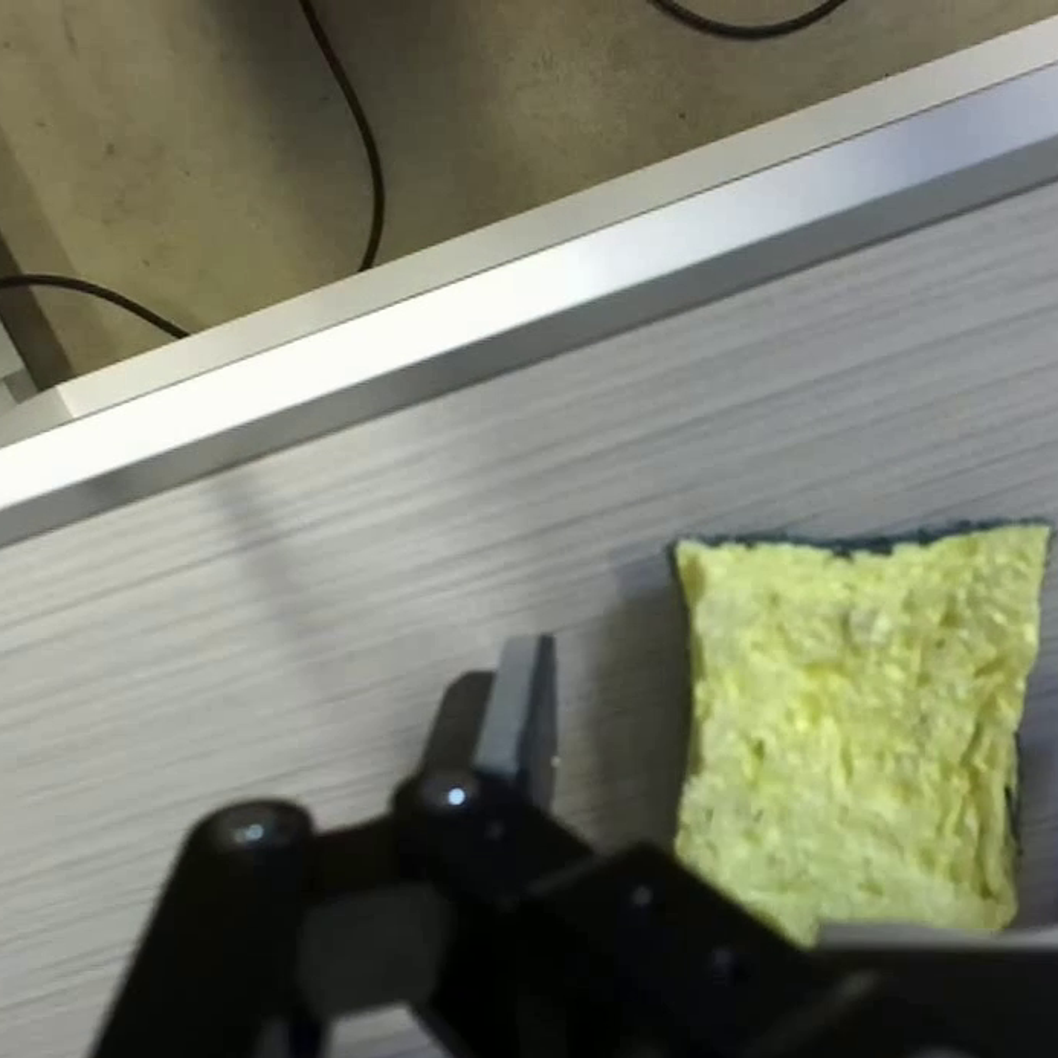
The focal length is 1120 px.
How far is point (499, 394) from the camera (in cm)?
15.9
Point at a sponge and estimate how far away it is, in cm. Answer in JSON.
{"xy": [864, 643], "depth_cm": 15.4}
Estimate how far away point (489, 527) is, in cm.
16.7
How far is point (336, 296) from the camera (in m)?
0.939
